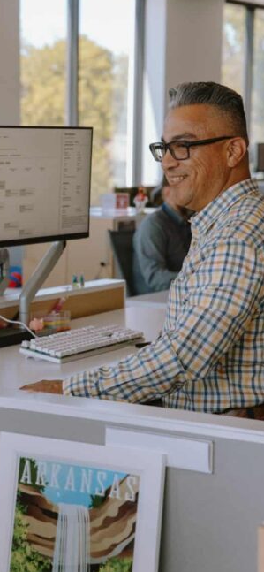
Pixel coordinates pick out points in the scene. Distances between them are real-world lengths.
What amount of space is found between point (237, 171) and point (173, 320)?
0.34 metres

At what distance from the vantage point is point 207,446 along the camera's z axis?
1.92m

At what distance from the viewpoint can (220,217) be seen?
223 centimetres

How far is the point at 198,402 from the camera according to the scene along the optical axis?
2.24 m

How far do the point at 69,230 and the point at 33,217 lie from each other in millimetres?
169

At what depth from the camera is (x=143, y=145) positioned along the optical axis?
1158 centimetres

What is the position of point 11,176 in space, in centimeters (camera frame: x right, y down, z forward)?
(-33, -30, 299)

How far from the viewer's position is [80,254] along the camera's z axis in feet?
20.6

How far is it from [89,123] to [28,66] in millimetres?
1189

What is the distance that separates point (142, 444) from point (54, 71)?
27.7ft

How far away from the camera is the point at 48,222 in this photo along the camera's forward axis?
3.15 meters

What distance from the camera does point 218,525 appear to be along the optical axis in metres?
1.94

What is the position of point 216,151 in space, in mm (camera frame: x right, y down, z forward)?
(174, -276, 2261)

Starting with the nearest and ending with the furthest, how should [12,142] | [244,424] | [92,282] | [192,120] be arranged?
[244,424], [192,120], [12,142], [92,282]

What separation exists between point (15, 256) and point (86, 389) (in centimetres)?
465

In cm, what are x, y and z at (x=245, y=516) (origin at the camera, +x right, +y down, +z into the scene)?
(20, 40, 191)

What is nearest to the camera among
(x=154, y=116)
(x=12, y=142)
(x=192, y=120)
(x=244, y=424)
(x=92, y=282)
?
(x=244, y=424)

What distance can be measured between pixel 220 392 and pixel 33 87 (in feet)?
25.9

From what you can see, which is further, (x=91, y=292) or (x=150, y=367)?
(x=91, y=292)

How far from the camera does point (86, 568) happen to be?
200cm

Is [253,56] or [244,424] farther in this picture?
[253,56]

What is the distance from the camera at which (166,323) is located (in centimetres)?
233

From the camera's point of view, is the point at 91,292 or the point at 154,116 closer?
the point at 91,292
